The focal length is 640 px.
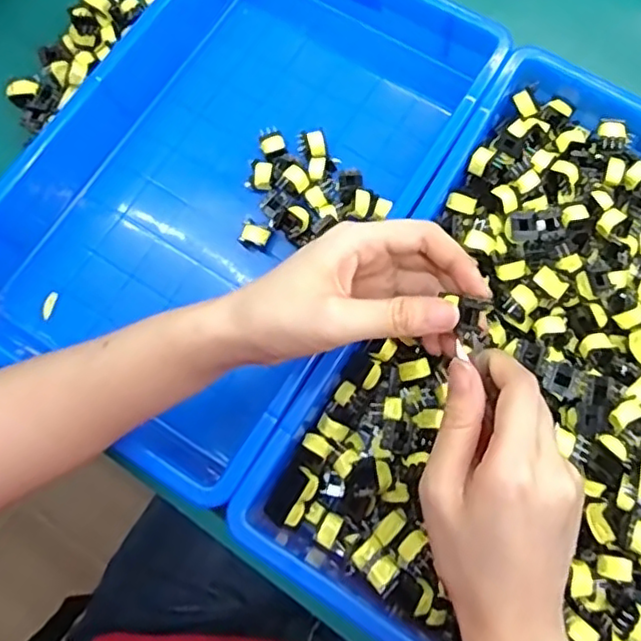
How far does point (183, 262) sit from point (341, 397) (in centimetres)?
16.2

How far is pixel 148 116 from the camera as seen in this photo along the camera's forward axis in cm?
49.9

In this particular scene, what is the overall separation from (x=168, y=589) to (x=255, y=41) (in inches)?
17.42

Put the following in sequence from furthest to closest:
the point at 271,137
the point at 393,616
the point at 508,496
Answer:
the point at 271,137, the point at 393,616, the point at 508,496

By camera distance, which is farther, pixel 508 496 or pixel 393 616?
pixel 393 616

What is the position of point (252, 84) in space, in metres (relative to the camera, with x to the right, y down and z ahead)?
(-0.053, -0.192, 0.499)

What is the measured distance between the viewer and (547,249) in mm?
398

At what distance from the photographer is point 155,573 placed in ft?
1.86

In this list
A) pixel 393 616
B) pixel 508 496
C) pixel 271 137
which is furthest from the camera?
pixel 271 137

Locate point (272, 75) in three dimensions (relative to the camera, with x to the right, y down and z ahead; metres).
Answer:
(-0.037, -0.201, 0.501)

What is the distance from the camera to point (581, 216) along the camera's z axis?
388 mm

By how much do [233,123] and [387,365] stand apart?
0.23 meters

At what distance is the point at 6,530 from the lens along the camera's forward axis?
1.22 meters

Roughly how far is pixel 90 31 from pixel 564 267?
401 millimetres

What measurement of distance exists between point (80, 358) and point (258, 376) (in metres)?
0.14

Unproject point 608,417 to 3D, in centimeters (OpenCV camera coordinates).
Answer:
(16.7, 5.4, 36.5)

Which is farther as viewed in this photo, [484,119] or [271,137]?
[271,137]

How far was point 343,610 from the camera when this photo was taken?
1.246 ft

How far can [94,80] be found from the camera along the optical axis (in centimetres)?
44.6

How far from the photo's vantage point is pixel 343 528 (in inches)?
16.46

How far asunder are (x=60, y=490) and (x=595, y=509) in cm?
108.9

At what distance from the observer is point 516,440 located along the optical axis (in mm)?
278

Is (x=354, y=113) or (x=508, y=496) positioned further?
(x=354, y=113)
